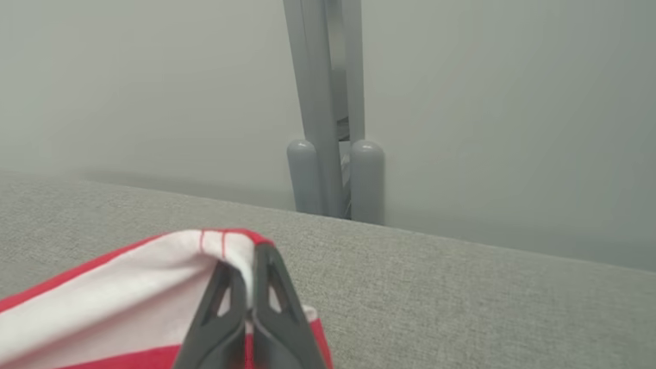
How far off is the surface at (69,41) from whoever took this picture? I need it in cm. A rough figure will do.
Approximately 53 cm.
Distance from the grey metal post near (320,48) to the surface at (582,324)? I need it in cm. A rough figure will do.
34 cm
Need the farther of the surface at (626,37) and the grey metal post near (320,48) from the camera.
The more distant is the grey metal post near (320,48).
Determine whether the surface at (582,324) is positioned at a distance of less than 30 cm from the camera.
Yes.
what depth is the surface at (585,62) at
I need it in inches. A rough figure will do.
Around 15 in.
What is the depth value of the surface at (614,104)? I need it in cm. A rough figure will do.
Around 39 cm.
